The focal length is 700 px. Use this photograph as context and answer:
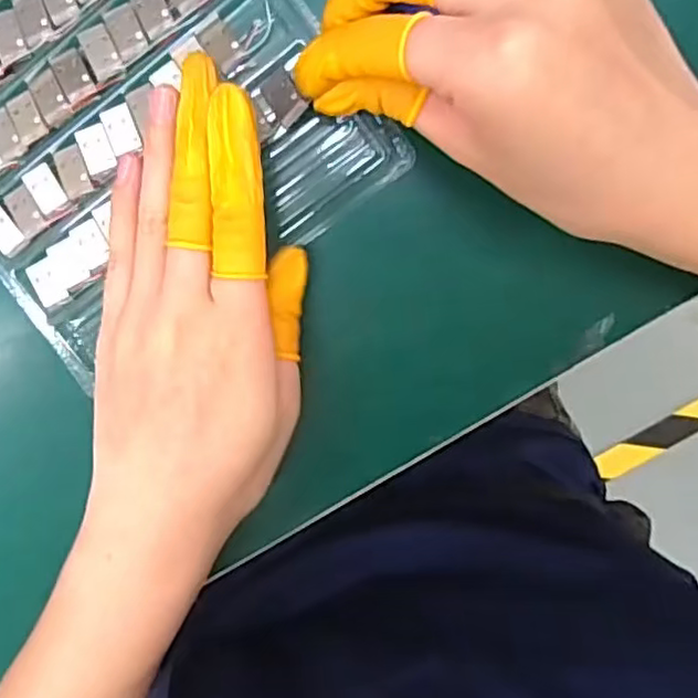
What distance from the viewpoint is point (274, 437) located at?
0.25 metres

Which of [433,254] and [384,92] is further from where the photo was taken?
[433,254]

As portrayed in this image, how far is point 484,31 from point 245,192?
8.8 cm

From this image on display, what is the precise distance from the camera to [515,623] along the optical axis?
0.933 ft

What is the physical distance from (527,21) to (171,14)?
0.448 ft

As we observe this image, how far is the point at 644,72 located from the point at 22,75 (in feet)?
0.71

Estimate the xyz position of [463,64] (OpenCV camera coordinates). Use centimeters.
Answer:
(2.9, -7.6, 18.7)

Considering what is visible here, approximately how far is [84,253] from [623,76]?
0.20 metres

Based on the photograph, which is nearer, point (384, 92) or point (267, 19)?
point (384, 92)

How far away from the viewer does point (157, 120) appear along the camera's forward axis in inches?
9.18

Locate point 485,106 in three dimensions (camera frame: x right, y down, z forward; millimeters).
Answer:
(35, -67, 194)

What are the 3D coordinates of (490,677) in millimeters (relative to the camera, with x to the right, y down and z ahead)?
(44, 109, 262)

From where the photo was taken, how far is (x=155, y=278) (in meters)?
0.24

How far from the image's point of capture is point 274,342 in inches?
9.85

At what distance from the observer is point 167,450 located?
0.786 ft

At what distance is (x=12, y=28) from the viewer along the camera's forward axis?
0.24 metres

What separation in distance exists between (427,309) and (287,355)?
68mm

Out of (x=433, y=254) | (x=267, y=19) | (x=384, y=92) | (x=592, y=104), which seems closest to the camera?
(x=592, y=104)

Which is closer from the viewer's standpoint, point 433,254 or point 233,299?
point 233,299

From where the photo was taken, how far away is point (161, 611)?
250 mm

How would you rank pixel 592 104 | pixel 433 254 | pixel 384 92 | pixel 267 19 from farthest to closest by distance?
pixel 433 254
pixel 267 19
pixel 384 92
pixel 592 104

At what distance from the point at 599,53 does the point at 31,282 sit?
0.22 meters

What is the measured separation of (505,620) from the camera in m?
0.29
